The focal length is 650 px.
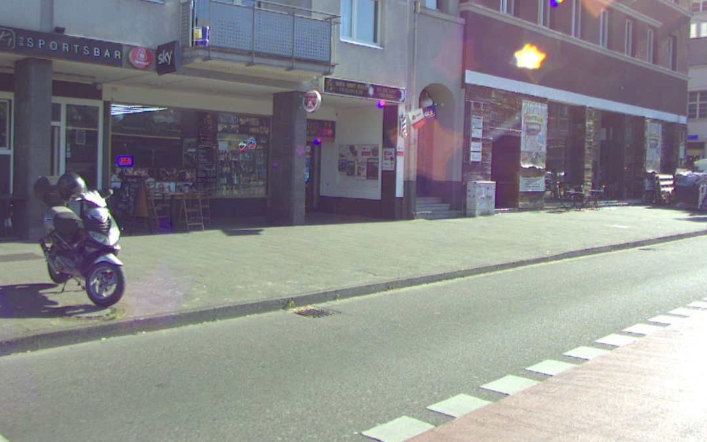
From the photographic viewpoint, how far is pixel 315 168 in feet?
66.9

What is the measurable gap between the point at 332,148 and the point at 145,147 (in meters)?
5.71

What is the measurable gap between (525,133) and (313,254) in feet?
47.0

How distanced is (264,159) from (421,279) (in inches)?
357

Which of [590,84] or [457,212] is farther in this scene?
[590,84]

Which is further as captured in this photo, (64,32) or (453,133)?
(453,133)

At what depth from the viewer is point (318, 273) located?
9179mm

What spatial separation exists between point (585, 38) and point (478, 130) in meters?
8.26

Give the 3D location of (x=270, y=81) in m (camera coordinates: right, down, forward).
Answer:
(-1.86, -3.02, 14.41)

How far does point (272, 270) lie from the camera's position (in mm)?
9273

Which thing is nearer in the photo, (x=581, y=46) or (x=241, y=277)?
(x=241, y=277)

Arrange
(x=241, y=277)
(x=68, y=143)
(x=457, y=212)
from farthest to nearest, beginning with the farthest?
(x=457, y=212), (x=68, y=143), (x=241, y=277)

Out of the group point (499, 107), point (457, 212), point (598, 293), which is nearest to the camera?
point (598, 293)

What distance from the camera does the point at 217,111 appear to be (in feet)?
53.8

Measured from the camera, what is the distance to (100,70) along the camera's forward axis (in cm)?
1267

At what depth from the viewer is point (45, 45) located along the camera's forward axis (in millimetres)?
10270

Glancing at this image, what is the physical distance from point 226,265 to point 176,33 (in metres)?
5.42

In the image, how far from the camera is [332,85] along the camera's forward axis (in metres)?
15.6

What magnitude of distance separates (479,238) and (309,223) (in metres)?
3.75

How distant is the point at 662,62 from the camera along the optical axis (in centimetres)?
3221

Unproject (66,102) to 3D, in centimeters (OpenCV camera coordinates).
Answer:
(-712, -282, 1524)

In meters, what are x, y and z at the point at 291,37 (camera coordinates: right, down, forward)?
(-1.29, -3.73, 13.57)

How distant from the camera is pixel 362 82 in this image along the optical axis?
53.9ft
